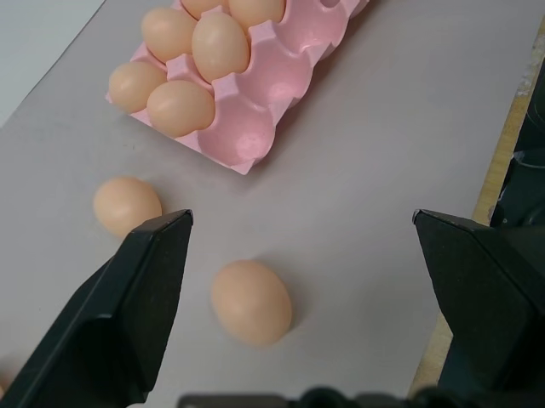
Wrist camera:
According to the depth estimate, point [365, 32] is 10 inches from the camera.
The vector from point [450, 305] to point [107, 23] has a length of 15 inches.
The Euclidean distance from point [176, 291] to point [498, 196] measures 8 inches.
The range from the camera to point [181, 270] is 4 inches.
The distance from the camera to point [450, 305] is 3 inches.
